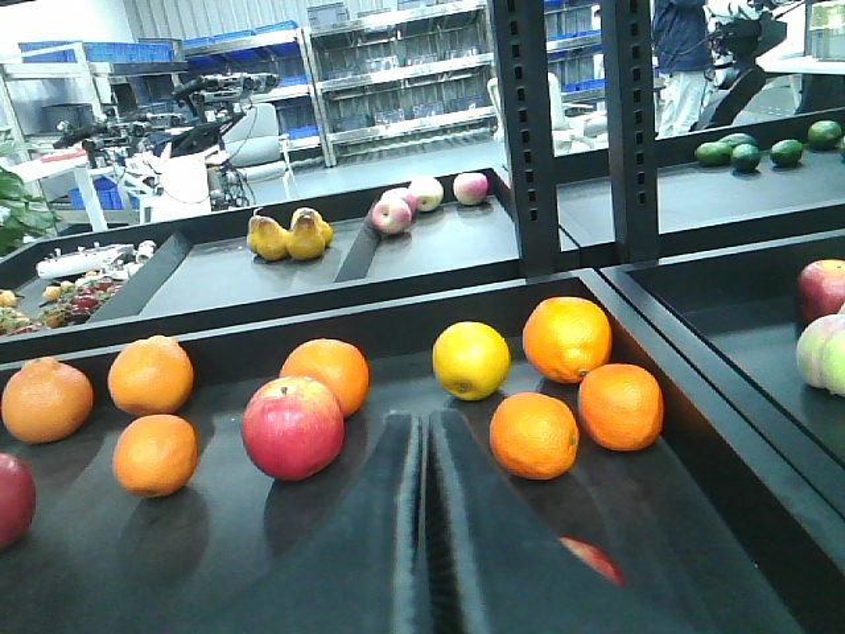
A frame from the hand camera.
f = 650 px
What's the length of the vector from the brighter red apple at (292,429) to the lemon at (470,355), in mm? approx. 199 millimetres
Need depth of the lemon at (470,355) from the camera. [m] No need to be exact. approx. 0.68 metres
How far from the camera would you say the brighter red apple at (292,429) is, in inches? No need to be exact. approx. 23 inches
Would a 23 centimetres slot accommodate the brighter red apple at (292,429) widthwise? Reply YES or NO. YES
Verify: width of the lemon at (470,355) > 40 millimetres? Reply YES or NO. YES
